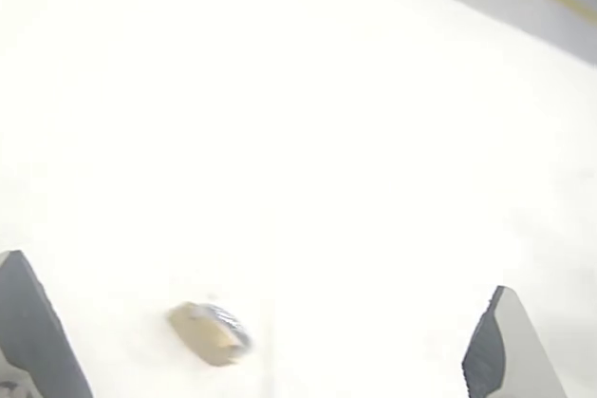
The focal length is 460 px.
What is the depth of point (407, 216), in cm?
39.2
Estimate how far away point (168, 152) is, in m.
0.294
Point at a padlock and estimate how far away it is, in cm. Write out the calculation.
Pixel: (213, 336)
Edge pixels: (184, 302), (237, 362)
Span in pixels = sqrt((237 - 184)^2 + (362 - 302)^2) = 80 px
True span: about 4.5 cm
Distance from the camera = focal length * true span / span in pixels = 460 * 4.5 / 80 = 25.9 cm
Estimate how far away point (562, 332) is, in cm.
46.8
